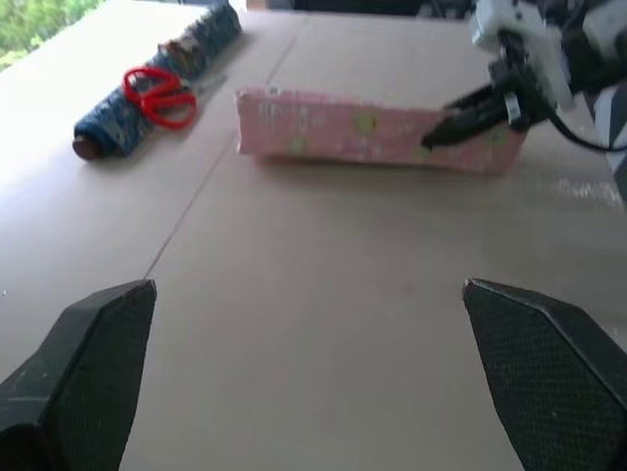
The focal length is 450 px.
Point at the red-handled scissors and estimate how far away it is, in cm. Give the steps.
Pixel: (172, 93)
Endpoints: (133, 68), (188, 123)
Span in pixels = √((188 - 133)² + (123 - 68)²) = 78 px
Real span ≈ 9.1 cm
Depth = focal length · real span / span in pixels = 450 · 9.1 / 78 = 52.5 cm
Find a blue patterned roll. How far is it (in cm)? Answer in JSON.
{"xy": [114, 125], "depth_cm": 46.6}
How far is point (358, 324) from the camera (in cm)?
31.9
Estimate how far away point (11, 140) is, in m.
0.529
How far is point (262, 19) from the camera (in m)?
0.744
